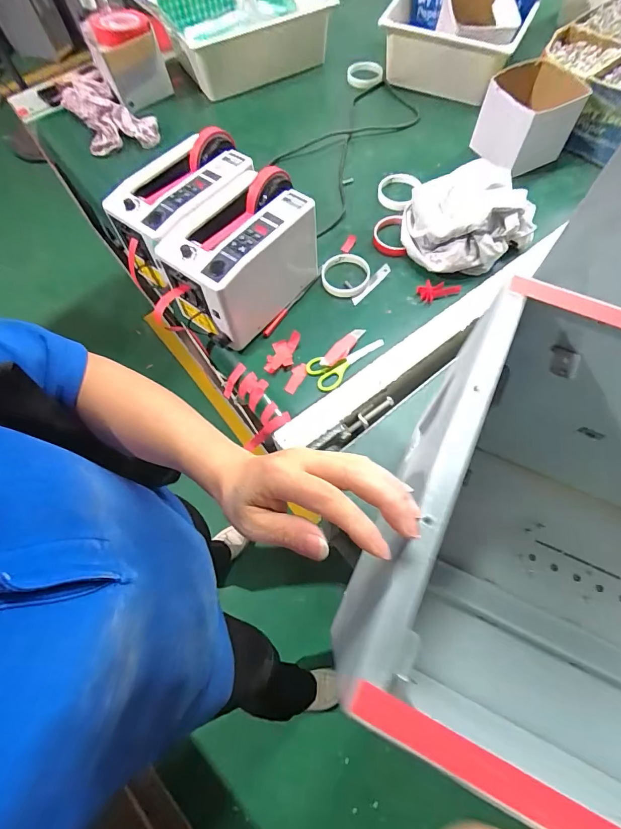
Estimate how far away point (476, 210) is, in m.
0.619
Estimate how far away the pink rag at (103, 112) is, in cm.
89.3
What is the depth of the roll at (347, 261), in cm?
69.3
